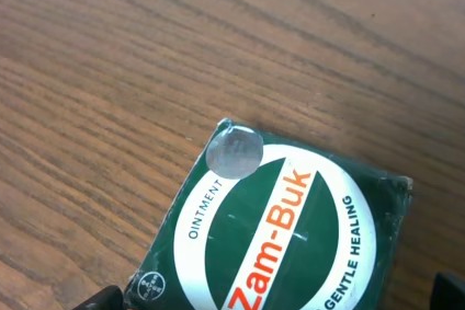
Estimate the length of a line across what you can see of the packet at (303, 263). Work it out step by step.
Physical span ~ 6.1 cm
Opposite edges: (164, 218), (382, 289)
Span in the image = sqrt((382 - 164)**2 + (289 - 218)**2) = 229 px
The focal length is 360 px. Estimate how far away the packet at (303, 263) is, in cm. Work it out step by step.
Distance from the camera = focal length * physical span / span in the image = 360 * 6.1 / 229 = 9.6 cm
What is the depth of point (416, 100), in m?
0.142
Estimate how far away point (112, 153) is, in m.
0.139
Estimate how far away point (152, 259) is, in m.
0.094
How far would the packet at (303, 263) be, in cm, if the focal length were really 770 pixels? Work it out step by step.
Distance from the camera = focal length * physical span / span in the image = 770 * 6.1 / 229 = 20.5 cm
